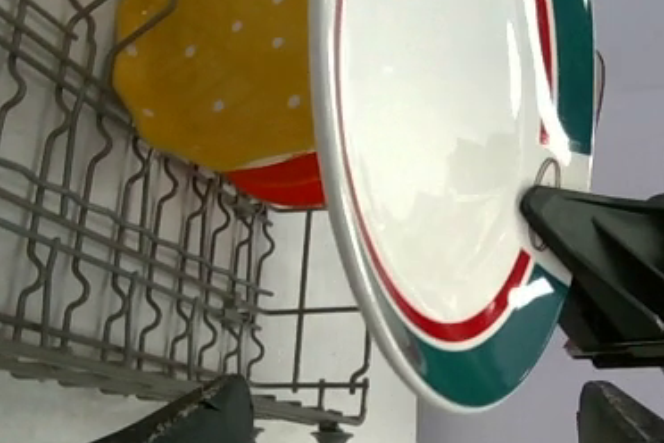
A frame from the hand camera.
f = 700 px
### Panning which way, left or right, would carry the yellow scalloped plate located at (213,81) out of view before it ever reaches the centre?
right

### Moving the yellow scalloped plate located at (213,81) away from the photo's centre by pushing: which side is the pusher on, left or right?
right

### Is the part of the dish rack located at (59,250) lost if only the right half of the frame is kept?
yes

